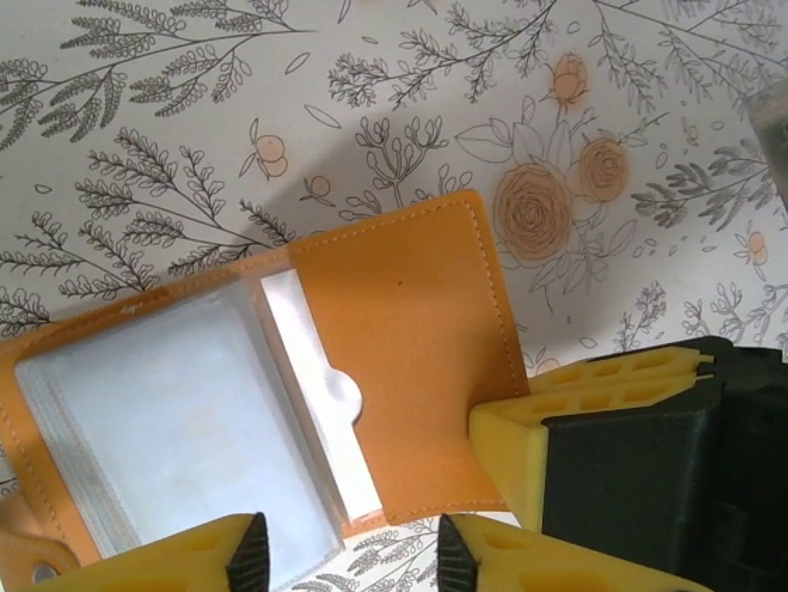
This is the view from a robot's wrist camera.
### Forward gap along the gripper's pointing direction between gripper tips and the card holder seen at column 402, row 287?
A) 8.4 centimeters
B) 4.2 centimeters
A

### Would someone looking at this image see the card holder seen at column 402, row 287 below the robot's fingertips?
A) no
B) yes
A

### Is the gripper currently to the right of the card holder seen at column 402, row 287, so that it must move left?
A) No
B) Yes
A

